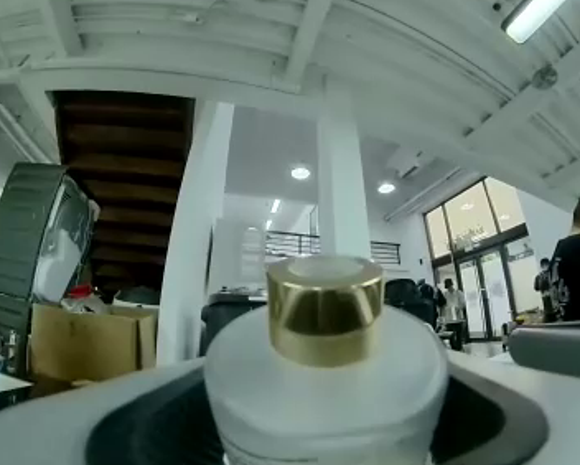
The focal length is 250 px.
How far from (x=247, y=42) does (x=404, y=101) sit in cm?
133.3

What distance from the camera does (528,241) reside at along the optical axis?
426.0 cm

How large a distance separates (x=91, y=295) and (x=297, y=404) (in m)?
1.590

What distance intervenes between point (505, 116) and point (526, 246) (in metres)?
4.583

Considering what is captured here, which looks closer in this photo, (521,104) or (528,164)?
(521,104)

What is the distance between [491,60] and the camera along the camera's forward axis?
1.306 m

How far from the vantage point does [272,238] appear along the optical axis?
7347 mm

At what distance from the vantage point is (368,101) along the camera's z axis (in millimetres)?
1782

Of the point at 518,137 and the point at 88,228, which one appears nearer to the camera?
the point at 88,228

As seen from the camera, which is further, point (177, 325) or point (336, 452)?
point (177, 325)

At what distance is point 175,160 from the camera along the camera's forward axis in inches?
86.17

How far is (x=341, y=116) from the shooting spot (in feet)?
5.322

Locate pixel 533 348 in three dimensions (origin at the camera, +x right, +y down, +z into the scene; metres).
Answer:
(0.160, 0.079, 0.112)

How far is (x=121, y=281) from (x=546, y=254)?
7.397m

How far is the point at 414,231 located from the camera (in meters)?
7.238

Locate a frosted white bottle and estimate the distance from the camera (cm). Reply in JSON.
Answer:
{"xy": [323, 437], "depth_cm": 5.4}

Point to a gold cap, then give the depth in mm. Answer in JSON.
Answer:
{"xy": [323, 307], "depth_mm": 65}

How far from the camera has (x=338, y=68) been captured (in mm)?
1640

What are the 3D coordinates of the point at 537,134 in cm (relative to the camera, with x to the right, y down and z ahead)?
(269.4, -110.7, 186.9)
